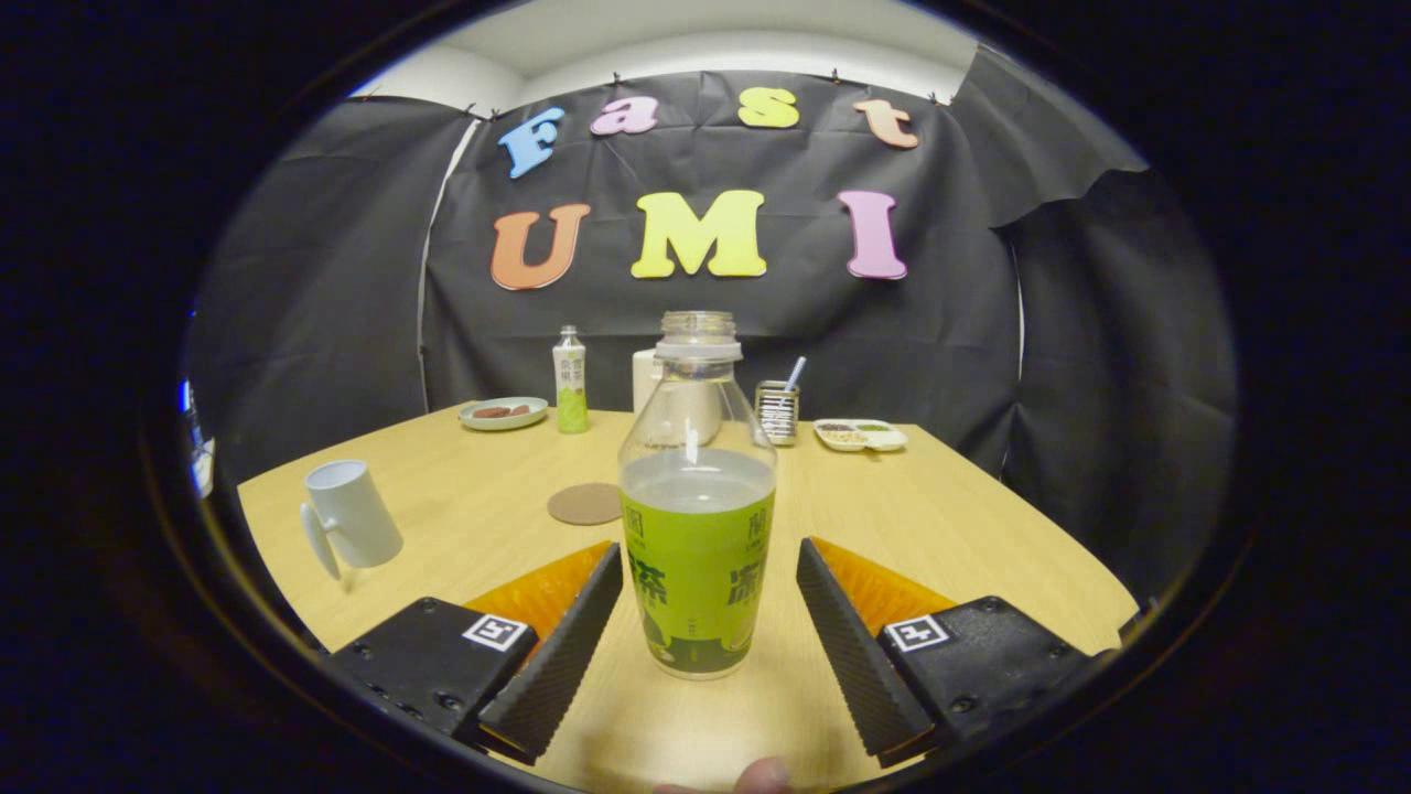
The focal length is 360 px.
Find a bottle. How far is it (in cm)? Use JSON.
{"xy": [698, 450], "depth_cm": 11.1}
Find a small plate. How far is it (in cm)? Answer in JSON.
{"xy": [502, 422], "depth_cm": 59.4}
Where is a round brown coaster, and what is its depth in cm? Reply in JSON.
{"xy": [585, 505], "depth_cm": 34.5}
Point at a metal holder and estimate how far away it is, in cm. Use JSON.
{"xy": [776, 404], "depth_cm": 60.9}
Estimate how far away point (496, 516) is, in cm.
29.2
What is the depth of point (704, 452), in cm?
11.1
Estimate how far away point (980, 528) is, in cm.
28.0
